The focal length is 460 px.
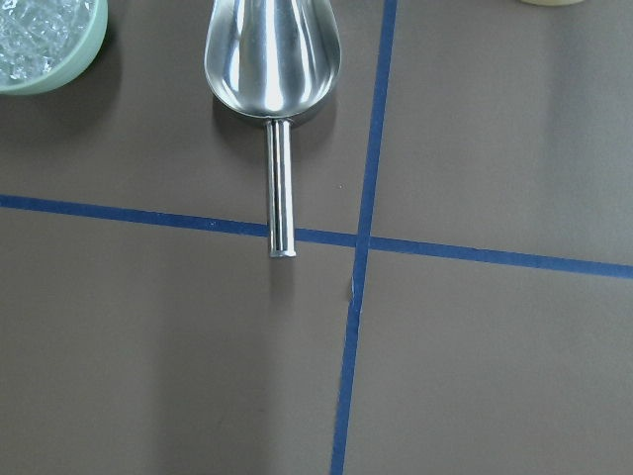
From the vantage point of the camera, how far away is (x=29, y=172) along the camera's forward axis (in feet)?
1.173

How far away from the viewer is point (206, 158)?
358mm

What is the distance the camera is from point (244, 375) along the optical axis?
35.2cm

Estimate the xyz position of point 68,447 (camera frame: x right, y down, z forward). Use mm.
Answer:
(-192, 163, 351)

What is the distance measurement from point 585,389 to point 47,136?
0.462 m

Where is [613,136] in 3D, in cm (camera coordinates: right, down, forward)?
(23.2, -7.8, 35.8)

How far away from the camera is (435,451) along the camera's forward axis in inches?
13.78

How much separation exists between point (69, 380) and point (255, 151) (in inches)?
8.97

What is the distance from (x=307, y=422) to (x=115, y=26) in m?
0.345

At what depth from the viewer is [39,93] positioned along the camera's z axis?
36.0cm

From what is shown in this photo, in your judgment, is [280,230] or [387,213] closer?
[280,230]

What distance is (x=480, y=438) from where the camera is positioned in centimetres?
35.0

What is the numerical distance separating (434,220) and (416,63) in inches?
4.88

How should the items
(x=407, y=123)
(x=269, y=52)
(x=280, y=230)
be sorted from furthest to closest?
(x=407, y=123) > (x=269, y=52) > (x=280, y=230)

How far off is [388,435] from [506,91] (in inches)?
11.14

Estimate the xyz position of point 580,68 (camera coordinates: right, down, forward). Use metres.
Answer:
(0.207, -0.132, 0.359)

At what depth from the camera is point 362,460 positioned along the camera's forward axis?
35.0 cm

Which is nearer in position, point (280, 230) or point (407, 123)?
point (280, 230)

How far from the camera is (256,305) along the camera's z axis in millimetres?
354

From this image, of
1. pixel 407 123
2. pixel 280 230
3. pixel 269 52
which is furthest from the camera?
pixel 407 123

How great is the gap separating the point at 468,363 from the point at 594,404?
10.3 centimetres

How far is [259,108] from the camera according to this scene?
12.97 inches

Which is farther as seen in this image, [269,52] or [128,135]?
[128,135]
